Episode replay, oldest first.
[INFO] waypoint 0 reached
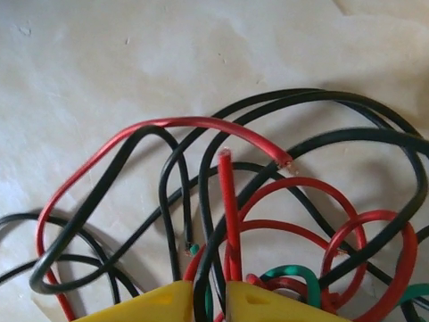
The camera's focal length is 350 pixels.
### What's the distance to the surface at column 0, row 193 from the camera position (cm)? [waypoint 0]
About 15.9 cm.

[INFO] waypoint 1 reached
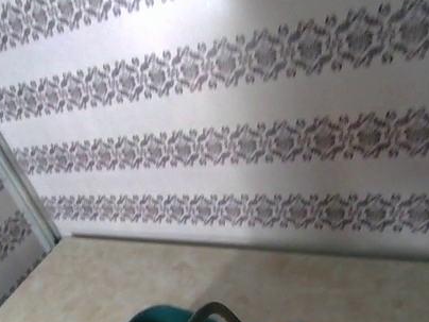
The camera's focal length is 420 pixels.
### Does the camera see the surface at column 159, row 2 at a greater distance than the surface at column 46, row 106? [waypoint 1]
no

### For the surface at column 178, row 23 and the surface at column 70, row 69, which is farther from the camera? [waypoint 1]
The more distant is the surface at column 70, row 69.

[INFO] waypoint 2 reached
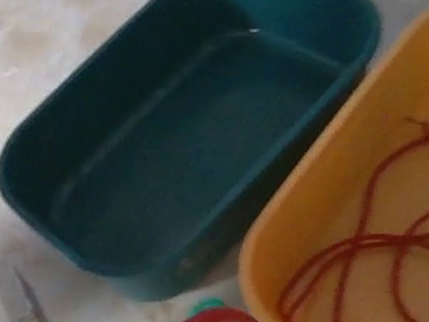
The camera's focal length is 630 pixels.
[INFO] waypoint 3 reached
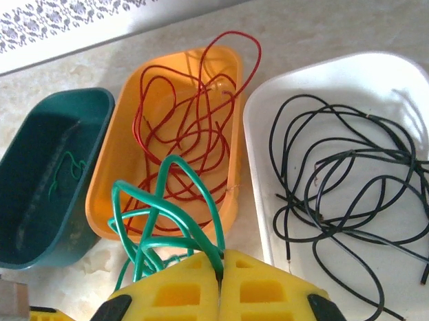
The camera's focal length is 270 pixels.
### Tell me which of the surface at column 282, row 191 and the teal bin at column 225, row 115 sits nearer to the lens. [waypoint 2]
It's the surface at column 282, row 191.

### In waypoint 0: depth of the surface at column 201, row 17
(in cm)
That's 14.1 cm.

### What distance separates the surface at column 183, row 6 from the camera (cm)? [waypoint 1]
Close to 59.6 cm.

